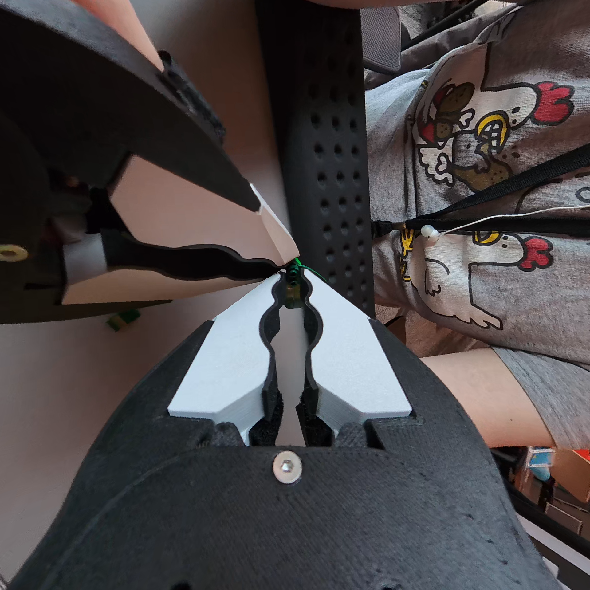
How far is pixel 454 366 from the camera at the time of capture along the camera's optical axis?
28.3 cm

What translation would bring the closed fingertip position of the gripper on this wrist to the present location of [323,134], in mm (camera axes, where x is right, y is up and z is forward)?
(24, 118, 52)

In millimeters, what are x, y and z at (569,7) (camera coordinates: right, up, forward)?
(193, 202, 174)

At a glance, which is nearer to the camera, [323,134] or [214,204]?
[214,204]

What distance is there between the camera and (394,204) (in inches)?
11.59

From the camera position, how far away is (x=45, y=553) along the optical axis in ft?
0.141

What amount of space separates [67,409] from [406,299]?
1.202 feet

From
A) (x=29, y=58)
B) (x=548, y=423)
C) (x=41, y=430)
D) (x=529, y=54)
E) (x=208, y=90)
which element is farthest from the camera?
(x=548, y=423)

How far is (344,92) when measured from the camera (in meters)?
0.211

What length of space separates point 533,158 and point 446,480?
0.922ft

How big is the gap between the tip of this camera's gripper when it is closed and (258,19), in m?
0.187

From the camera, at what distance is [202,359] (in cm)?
7.9

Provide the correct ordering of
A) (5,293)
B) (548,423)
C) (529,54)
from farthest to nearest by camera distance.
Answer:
(548,423) → (529,54) → (5,293)

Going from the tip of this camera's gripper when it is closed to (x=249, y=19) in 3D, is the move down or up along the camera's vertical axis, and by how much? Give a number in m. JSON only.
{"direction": "up", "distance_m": 0.180}

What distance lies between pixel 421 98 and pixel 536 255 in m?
0.209

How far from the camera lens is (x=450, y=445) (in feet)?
0.187

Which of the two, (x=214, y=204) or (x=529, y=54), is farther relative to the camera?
(x=529, y=54)

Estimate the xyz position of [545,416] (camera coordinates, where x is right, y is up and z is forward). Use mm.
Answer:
(229, -111, 226)

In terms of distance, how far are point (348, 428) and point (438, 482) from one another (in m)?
0.020

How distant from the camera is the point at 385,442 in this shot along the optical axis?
0.058 m

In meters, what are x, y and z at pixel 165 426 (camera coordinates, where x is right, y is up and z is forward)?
(-0.032, -0.033, 0.061)

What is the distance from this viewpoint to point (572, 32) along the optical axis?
0.574 feet

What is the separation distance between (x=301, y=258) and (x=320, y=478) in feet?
0.632

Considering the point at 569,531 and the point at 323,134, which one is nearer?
the point at 323,134

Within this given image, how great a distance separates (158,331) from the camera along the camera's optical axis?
172mm

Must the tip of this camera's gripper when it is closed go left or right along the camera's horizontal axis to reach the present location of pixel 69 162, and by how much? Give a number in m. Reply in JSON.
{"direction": "left", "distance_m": 0.044}

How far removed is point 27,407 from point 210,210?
16.3 cm
